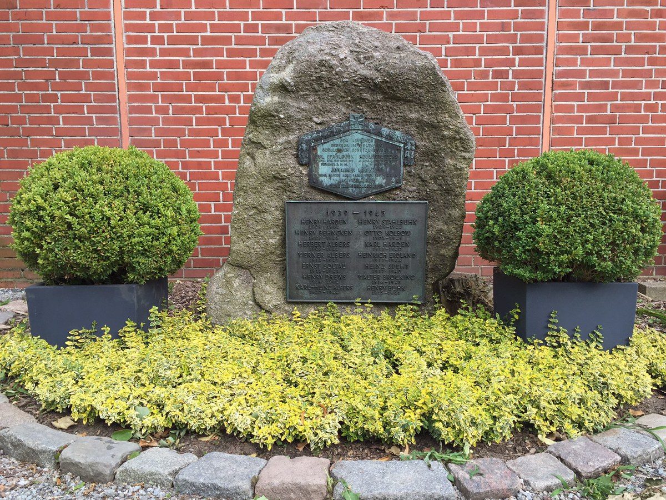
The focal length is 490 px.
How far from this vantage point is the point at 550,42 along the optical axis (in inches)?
198

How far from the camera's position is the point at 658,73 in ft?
16.6

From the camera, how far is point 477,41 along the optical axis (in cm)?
502

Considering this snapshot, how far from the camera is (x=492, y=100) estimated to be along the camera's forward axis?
5.11 m

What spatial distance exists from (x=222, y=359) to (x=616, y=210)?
2632 millimetres

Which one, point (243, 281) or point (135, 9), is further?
point (135, 9)

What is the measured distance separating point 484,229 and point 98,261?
8.72 feet

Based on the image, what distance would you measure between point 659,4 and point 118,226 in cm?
558

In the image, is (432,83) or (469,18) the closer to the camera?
(432,83)

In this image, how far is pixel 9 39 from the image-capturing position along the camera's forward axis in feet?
16.4

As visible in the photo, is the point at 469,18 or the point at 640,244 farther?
the point at 469,18

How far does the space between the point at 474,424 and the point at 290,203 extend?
2.05m

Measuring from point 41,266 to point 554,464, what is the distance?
3317 mm

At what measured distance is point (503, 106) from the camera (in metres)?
5.12

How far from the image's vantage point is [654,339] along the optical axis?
3.48 metres

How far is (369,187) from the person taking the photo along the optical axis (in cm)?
369

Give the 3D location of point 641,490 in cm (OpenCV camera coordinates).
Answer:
(137, 107, 218)

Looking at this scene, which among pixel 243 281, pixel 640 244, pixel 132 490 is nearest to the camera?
pixel 132 490

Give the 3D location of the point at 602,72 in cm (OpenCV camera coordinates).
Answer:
(279, -184, 507)

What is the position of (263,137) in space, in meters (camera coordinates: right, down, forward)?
(-0.51, -0.83, 3.59)

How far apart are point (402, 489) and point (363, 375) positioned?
2.71ft

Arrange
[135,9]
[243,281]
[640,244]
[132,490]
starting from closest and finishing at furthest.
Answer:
1. [132,490]
2. [640,244]
3. [243,281]
4. [135,9]

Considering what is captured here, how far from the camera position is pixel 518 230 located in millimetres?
3229
